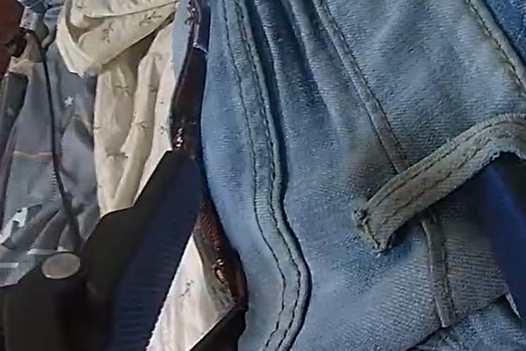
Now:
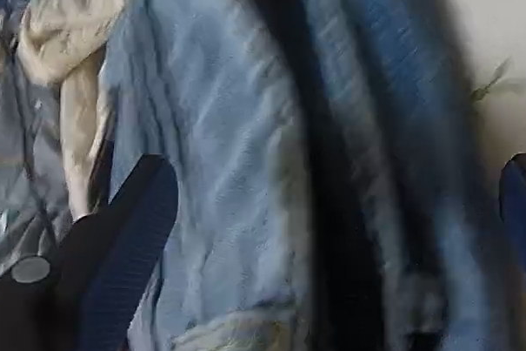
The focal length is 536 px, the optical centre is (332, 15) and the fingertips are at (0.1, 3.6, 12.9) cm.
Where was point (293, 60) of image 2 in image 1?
out of view
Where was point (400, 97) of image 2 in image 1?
out of view
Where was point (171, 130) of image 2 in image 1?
[300, 3]
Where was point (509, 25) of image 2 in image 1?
out of view
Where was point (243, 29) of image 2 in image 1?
out of view
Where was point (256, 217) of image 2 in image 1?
[438, 55]
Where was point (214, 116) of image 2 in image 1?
out of view
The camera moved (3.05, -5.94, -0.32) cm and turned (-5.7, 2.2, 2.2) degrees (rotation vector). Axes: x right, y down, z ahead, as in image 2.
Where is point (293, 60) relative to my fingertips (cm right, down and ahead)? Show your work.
Match in image 1: out of view, so can't triangulate
Estimated depth ≈ 15.2 cm
Right of the camera = (x − centre x) × depth ÷ focal length = (293 − 332) × 15.2 ÷ 536 = -1.1 cm
Down from the camera = (y − centre y) × depth ÷ focal length = (60 − 15) × 15.2 ÷ 536 = 1.3 cm
Offset = (right, down, depth) − fingertips = (-1.1, 1.3, 15.2) − (0.1, 3.6, 12.9) = (-1.2, -2.3, 2.3) cm
Would closing now pinch that exact spot? no
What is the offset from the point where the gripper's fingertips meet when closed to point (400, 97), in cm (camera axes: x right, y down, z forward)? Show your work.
Match in image 1: out of view, so can't triangulate
Estimated depth ≈ 13.4 cm
Right of the camera = (x − centre x) × depth ÷ focal length = (400 − 332) × 13.4 ÷ 536 = 1.7 cm
Down from the camera = (y − centre y) × depth ÷ focal length = (97 − 15) × 13.4 ÷ 536 = 2.0 cm
Offset = (right, down, depth) − fingertips = (1.7, 2.0, 13.4) − (0.1, 3.6, 12.9) = (1.6, -1.6, 0.5) cm
Would closing now pinch that exact spot? maybe
